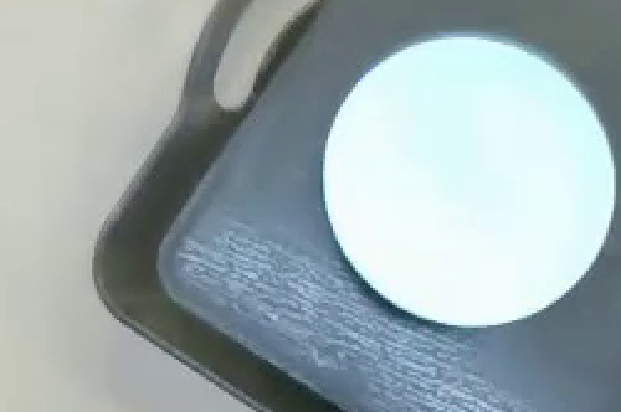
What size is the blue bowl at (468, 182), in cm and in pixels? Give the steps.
True size ~ 11.5 cm
Edge pixels: (469, 35), (469, 326)
Size in the image = 326 - 35 = 291 px
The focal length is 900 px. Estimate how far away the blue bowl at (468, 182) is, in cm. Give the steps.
Depth = focal length * true size / size in the image = 900 * 11.5 / 291 = 35.6 cm
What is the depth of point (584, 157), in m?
0.34
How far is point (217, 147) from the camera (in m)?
0.39
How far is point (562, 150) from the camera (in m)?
0.34
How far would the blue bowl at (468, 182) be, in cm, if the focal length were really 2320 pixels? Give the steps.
Depth = focal length * true size / size in the image = 2320 * 11.5 / 291 = 91.7 cm
